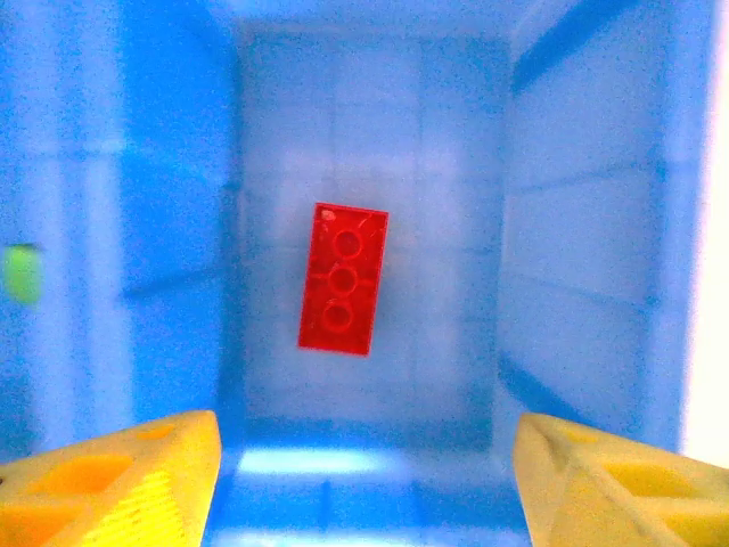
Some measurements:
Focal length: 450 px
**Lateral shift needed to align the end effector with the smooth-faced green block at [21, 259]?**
Around 16.0 cm left.

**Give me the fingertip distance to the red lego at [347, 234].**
Roughly 11.3 cm.

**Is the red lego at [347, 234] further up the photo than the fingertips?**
Yes.

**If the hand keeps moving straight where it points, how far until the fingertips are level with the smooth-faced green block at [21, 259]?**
Around 11.5 cm forward.

